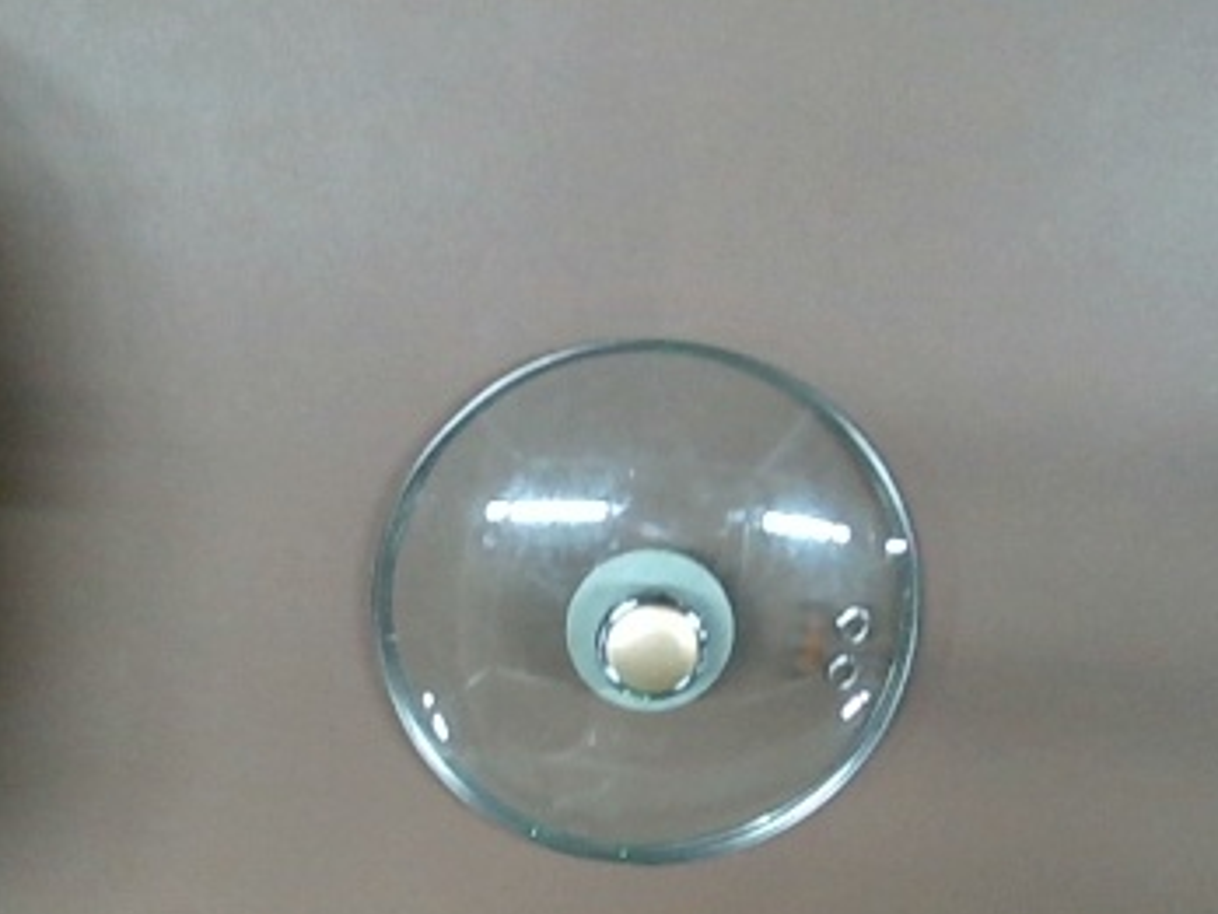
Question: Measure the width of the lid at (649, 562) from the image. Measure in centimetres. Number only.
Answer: 24.1

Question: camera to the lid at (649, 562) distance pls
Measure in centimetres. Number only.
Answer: 56.7

